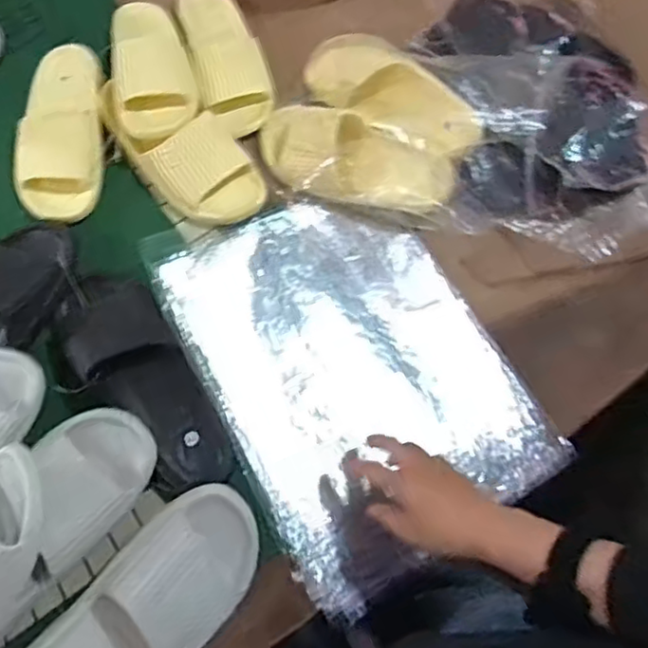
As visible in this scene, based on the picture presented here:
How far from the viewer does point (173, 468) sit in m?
0.642

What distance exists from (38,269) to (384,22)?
66.0 cm

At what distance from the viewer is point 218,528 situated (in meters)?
0.605

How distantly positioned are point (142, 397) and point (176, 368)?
0.144ft

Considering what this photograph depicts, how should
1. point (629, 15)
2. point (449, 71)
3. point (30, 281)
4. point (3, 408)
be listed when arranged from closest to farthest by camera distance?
point (3, 408) → point (30, 281) → point (449, 71) → point (629, 15)

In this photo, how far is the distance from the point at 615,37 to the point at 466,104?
49.1 cm

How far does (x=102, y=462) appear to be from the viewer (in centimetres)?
60.5

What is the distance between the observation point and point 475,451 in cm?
70.8

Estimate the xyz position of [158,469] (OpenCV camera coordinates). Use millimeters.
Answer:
(-168, 139, 638)

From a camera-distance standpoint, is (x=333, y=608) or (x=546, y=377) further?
(x=546, y=377)

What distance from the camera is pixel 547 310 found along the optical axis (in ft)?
2.624

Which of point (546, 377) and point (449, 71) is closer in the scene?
point (449, 71)

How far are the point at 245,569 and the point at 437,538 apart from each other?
193 mm

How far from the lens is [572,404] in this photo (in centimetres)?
80.2

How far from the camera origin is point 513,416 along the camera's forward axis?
724mm

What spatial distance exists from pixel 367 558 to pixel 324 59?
0.564 m

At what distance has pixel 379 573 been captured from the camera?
0.649 m

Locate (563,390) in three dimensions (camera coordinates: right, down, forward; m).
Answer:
(0.271, 0.070, 0.802)

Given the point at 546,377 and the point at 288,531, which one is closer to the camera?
the point at 288,531

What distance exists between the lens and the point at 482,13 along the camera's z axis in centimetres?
74.2

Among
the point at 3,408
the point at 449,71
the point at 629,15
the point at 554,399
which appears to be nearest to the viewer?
the point at 3,408

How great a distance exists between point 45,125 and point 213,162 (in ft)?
0.671

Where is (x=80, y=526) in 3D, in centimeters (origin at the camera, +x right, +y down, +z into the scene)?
(-22.6, 18.0, 58.7)
